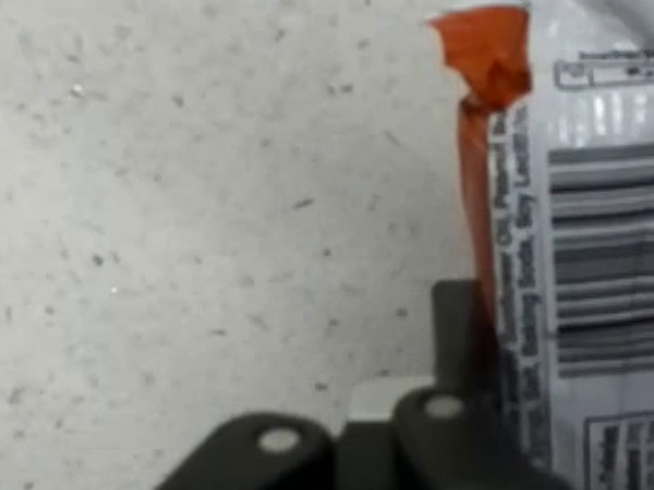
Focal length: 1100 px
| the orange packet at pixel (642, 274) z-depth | 14.4 cm |
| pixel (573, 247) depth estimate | 14.4 cm |
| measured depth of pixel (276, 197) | 21.2 cm |
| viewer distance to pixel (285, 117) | 20.6 cm |
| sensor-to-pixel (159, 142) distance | 21.2 cm |
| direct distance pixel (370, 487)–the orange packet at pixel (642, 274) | 4.9 cm |
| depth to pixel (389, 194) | 20.8 cm |
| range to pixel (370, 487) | 12.2 cm |
